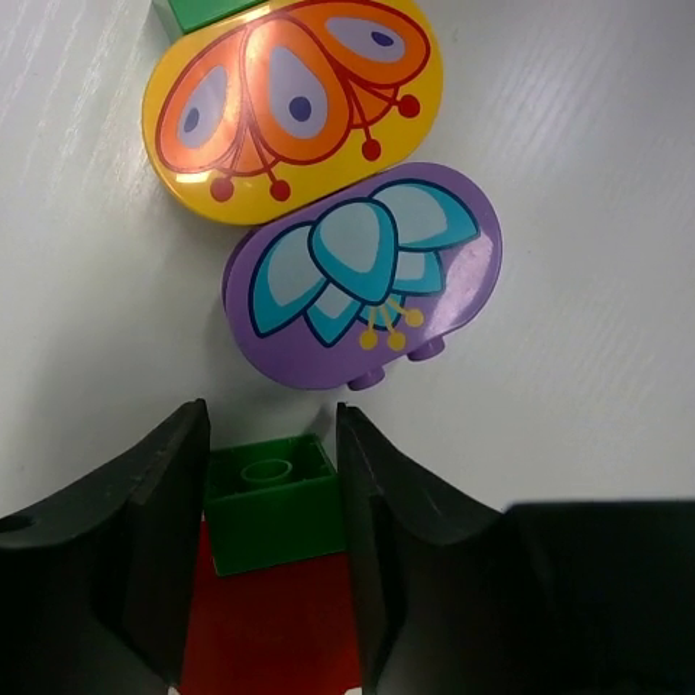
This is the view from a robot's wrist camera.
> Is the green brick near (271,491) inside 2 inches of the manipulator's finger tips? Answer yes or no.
yes
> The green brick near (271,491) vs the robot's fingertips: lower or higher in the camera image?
lower
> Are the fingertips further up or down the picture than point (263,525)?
up
